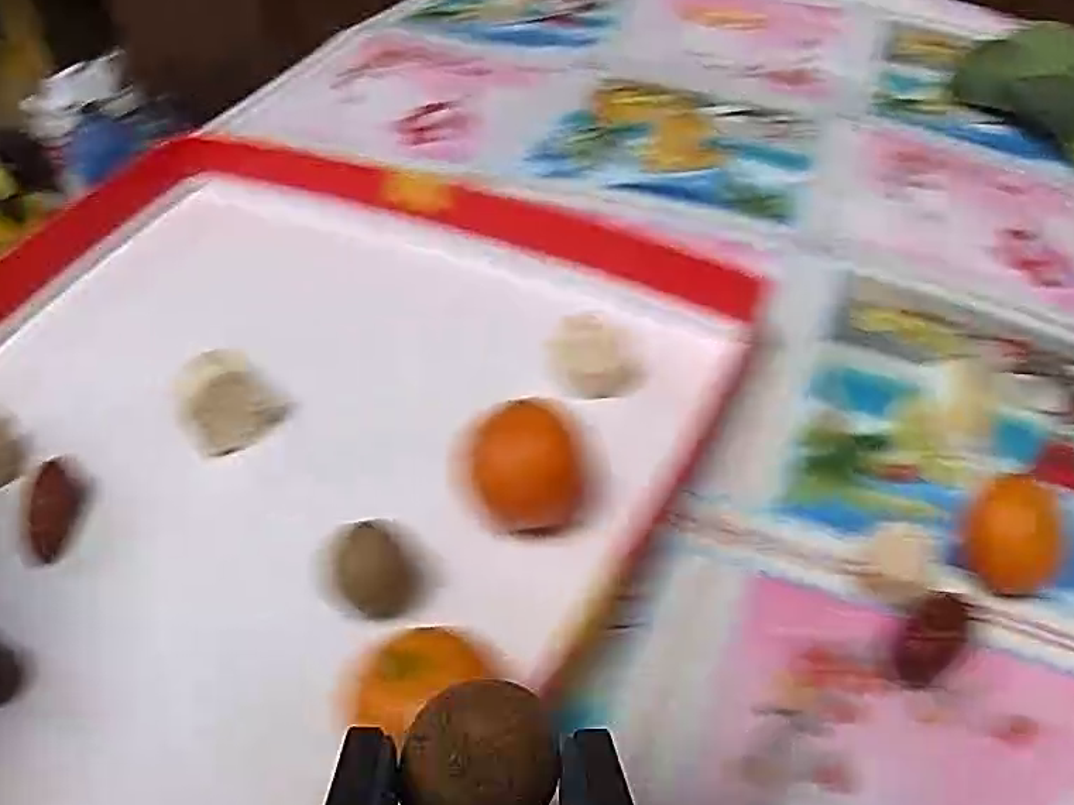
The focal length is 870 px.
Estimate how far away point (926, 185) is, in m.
0.340
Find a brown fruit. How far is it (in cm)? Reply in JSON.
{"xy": [484, 753], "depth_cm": 11.7}
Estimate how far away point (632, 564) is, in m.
0.202
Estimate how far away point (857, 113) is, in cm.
38.8
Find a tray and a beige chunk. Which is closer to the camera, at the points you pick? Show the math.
Tray: pixel (178, 720), depth ≈ 19.7 cm
Beige chunk: pixel (233, 408), depth ≈ 24.0 cm
Depths: 19.7 < 24.0
Closer: tray
